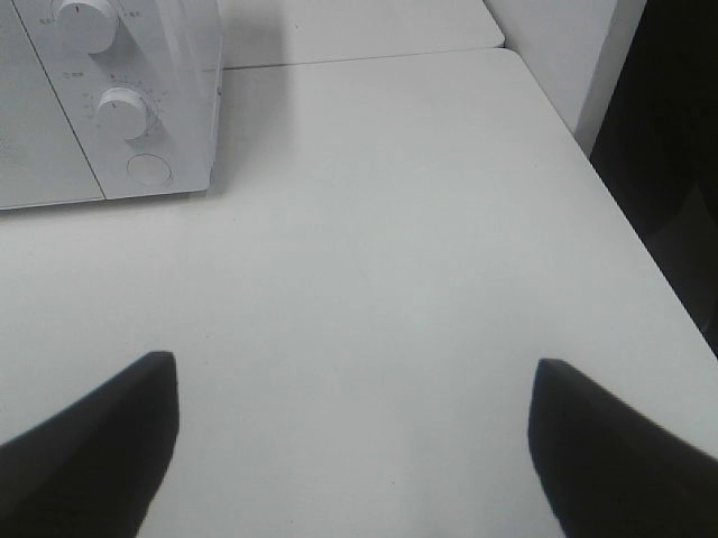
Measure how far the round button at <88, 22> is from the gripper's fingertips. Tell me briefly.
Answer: 14.3in from the fingertips.
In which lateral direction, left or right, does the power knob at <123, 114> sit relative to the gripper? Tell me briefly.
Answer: I'm going with left.
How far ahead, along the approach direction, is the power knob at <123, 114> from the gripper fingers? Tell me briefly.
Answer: That'd be 13.3in.
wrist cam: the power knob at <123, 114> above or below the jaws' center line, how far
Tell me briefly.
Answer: A correction of 0.5in up.
